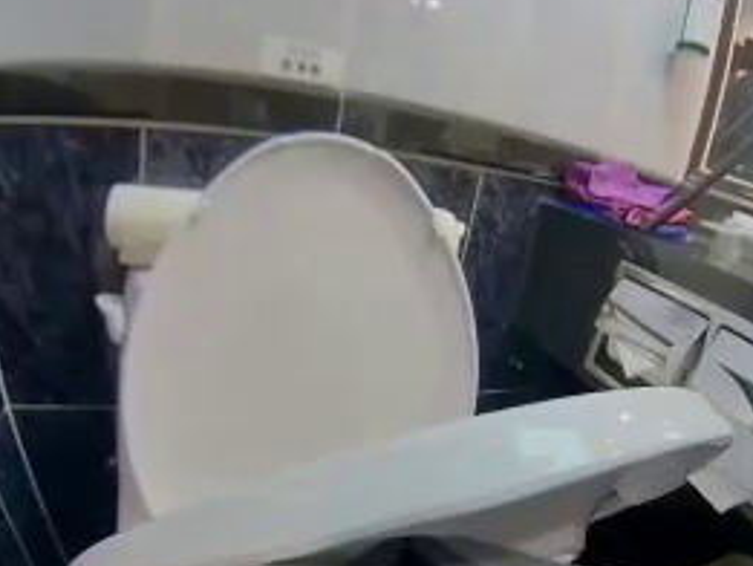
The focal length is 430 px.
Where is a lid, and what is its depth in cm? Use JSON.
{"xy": [304, 324], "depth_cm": 40.0}
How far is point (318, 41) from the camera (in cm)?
47.7
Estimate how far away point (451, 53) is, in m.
0.535
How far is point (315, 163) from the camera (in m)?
0.370
